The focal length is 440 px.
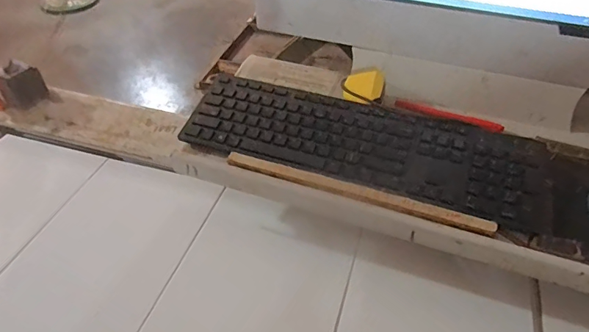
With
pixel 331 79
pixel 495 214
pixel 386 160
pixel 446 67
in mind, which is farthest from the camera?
pixel 331 79

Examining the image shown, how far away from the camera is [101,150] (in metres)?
0.687

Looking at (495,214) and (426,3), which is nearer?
(495,214)

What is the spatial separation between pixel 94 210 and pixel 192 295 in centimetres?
20.6

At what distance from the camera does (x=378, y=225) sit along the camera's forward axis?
49.1 cm

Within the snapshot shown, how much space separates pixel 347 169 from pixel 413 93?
18.2 cm

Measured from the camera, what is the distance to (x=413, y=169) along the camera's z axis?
0.510m

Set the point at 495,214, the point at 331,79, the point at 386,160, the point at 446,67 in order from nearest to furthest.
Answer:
1. the point at 495,214
2. the point at 386,160
3. the point at 446,67
4. the point at 331,79

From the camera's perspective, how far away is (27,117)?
728mm

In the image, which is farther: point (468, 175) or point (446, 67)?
point (446, 67)

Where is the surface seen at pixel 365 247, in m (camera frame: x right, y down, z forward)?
(0.091, 0.105, 0.559)

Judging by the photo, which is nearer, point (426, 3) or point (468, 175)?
point (468, 175)

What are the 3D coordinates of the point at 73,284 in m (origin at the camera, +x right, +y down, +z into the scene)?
(-0.264, 0.142, 0.520)

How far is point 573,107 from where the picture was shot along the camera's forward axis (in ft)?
1.813

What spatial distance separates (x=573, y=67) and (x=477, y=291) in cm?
29.5

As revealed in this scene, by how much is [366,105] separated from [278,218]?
0.195m

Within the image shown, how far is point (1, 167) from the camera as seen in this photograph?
65.9 cm

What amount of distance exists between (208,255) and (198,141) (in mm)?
148

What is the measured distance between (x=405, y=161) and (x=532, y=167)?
0.144 m

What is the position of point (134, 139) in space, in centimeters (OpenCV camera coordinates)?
(-25.6, -4.3, 69.8)

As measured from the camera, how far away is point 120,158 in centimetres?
67.5

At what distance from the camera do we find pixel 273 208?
0.611 metres

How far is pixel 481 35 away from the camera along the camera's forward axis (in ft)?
1.783
